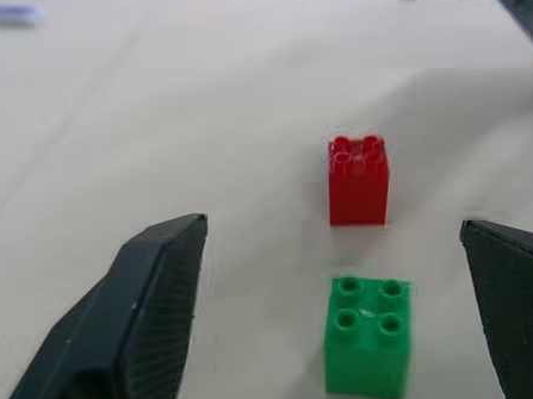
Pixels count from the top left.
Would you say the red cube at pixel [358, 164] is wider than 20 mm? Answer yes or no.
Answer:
Yes.
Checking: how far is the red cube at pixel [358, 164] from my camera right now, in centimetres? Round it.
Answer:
Approx. 25 cm.
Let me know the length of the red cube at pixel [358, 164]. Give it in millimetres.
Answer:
Approx. 47 mm.
